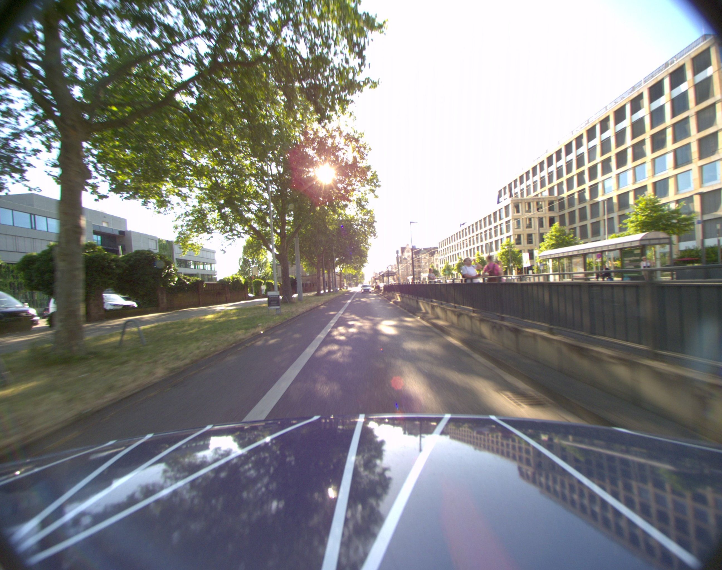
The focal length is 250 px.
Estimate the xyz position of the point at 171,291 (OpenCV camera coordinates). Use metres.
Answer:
(-15.24, 0.32, 20.20)

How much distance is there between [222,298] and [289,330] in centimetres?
2188

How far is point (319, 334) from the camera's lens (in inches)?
335

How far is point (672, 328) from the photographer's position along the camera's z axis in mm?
2366

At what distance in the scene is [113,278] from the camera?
15267 mm

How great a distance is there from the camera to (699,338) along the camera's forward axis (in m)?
2.15

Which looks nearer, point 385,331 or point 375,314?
point 385,331

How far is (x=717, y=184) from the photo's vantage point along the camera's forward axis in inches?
1292

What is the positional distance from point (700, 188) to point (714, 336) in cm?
5621

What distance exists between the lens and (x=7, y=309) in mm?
12952

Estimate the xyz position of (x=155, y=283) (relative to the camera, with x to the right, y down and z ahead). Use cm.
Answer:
(-1520, -35, 1860)

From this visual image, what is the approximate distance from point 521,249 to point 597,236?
1326 cm

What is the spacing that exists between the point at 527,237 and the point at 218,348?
69.0 m

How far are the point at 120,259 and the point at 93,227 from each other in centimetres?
4586

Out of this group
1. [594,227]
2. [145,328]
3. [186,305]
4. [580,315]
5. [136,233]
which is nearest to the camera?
[580,315]

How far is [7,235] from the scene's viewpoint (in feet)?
117

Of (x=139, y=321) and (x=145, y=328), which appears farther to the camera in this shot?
(x=139, y=321)

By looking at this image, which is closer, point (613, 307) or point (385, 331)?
point (613, 307)

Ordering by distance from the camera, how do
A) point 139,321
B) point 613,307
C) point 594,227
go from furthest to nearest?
point 594,227
point 139,321
point 613,307

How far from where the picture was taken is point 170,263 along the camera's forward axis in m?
19.5

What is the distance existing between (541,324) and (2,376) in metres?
10.0

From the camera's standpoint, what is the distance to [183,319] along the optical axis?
1430 centimetres

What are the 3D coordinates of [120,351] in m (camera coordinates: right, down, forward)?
(-6.61, 1.73, 6.91)
